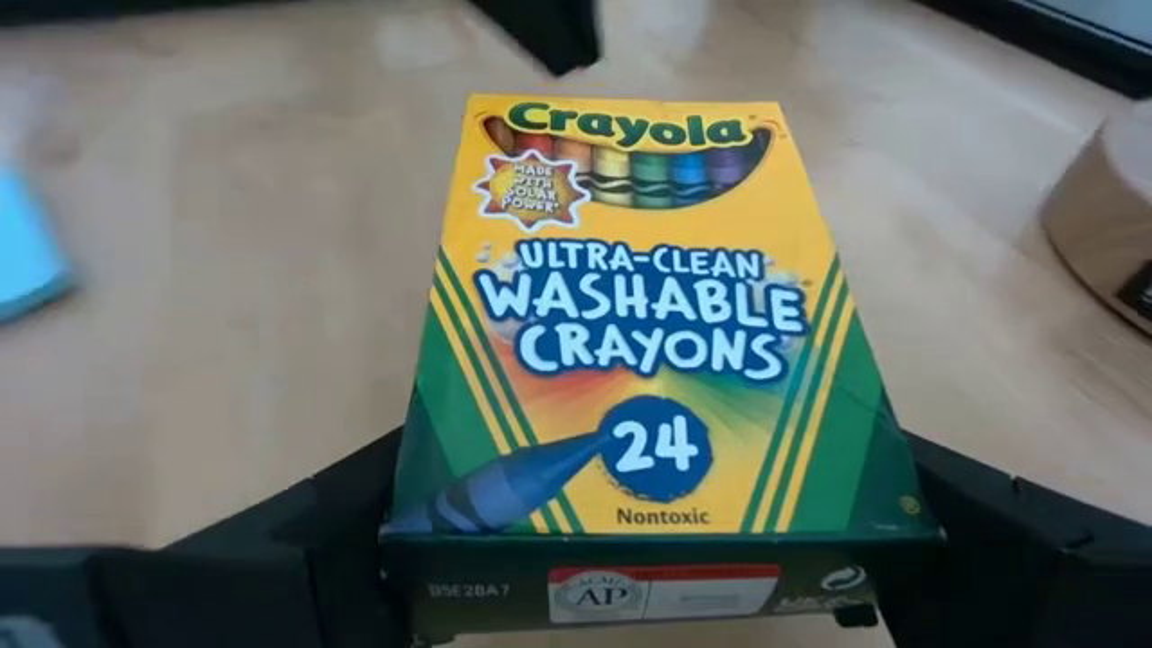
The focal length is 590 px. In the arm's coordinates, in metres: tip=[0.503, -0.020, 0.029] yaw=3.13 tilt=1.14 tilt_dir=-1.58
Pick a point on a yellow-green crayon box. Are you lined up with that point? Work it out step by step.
Yellow-green crayon box: at (657, 476)
Spot straight below the gripper: (635, 425)
Error right in the picture ≈ -0.001 m
Error up in the picture ≈ -0.025 m
Picture right, in the arm's axes = (cos(yaw), sin(yaw)) = (cos(3.13), sin(3.13)) = (-1.000, 0.012)
Picture up, in the arm's axes = (-sin(yaw), cos(yaw)) = (-0.012, -1.000)
Move = error right · picture right + error up · picture up = -0.001 · (-1.000, 0.012) + (-0.025) · (-0.012, -1.000) = (0.001, 0.025) m
Target = tip + move = (0.503, -0.020) + (0.001, 0.025) = (0.504, 0.005) m
Distance to move = √(0.001² + 0.025²) = 0.025 m
Lined up (within 0.02 m)? 0.025 ≥ 0.02, so no
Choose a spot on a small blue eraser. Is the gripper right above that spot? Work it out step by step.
Small blue eraser: at (33, 267)
Spot straight below the gripper: (635, 425)
Error right in the picture ≈ -0.181 m
Error up in the picture ≈ 0.076 m
Picture right, in the arm's axes = (cos(yaw), sin(yaw)) = (cos(3.13), sin(3.13)) = (-1.000, 0.012)
Picture up, in the arm's axes = (-sin(yaw), cos(yaw)) = (-0.012, -1.000)
Move = error right · picture right + error up · picture up = -0.181 · (-1.000, 0.012) + 0.076 · (-0.012, -1.000) = (0.180, -0.078) m
Target = tip + move = (0.503, -0.020) + (0.180, -0.078) = (0.683, -0.098) m
Distance to move = √(0.180² + (-0.078)²) = 0.196 m
Lined up (within 0.02 m)? 0.196 ≥ 0.02, so no
